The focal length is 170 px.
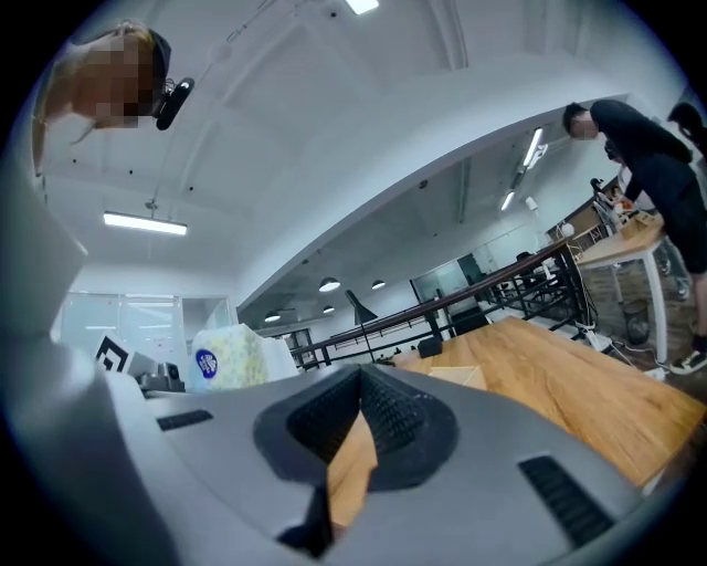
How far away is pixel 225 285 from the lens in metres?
2.966

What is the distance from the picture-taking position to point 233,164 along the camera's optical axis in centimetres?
190.6

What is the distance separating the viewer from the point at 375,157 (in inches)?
63.78

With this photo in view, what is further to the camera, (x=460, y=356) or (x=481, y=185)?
(x=481, y=185)

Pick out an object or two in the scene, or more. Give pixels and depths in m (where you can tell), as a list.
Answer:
- packet [225, 356]
- container [456, 374]: 0.370 m

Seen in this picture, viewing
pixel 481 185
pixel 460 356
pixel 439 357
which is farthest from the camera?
pixel 481 185

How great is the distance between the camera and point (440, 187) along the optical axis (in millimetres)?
3688

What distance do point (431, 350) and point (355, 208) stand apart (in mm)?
1485

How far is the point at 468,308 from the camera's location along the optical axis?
241.63 inches

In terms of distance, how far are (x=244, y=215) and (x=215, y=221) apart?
1.976 feet

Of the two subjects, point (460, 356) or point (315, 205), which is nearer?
point (460, 356)

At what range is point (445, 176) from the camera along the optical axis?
3.349 metres

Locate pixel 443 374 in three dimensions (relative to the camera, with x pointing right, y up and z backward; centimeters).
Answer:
(24.6, -26.7, -41.2)

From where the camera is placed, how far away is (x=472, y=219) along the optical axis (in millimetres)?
5576

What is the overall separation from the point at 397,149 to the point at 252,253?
9.500ft

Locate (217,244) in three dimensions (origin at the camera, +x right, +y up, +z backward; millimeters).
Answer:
(-3127, 807, -3032)

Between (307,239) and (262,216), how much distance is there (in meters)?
1.501

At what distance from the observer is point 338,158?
1.891 meters
